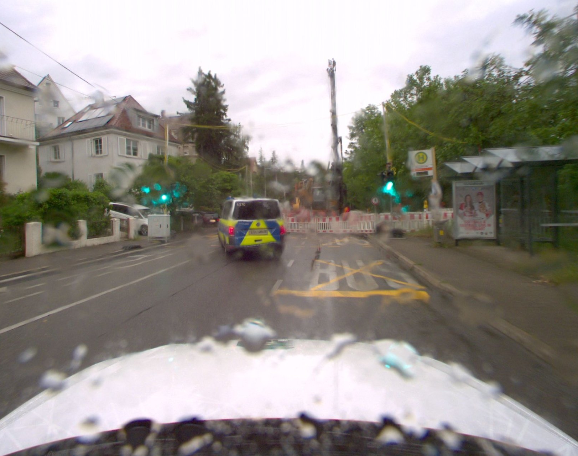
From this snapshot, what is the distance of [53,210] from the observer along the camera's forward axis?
12.7m

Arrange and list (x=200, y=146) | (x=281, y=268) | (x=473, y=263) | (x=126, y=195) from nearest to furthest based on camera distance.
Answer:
(x=473, y=263)
(x=281, y=268)
(x=126, y=195)
(x=200, y=146)

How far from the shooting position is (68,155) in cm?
2938

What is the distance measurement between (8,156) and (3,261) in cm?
950

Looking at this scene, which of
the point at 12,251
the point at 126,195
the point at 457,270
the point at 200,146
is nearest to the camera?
the point at 457,270

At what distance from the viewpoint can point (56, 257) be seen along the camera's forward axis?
37.4ft

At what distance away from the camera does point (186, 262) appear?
10.2m

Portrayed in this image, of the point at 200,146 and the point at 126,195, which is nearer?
the point at 126,195

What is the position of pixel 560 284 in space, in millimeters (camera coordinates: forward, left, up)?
(6466, -4645, -947)

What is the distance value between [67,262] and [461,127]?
1599 centimetres

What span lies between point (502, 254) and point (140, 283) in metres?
9.36

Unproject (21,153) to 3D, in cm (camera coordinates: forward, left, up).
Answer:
(1716, 1439, 393)

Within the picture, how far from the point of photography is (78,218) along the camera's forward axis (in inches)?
543

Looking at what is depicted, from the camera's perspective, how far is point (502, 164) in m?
9.33

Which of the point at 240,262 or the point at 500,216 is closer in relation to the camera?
the point at 240,262

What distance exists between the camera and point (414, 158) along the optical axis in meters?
12.4

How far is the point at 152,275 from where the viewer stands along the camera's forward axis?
27.0 feet

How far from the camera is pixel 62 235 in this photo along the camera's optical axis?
12614mm

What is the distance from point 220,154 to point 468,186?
34.3 meters

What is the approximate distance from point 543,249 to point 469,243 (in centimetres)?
220

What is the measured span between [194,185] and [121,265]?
42.8 feet

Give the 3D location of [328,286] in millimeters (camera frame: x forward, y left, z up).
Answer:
(7122, -748, -1142)

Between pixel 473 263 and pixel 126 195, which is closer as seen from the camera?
pixel 473 263
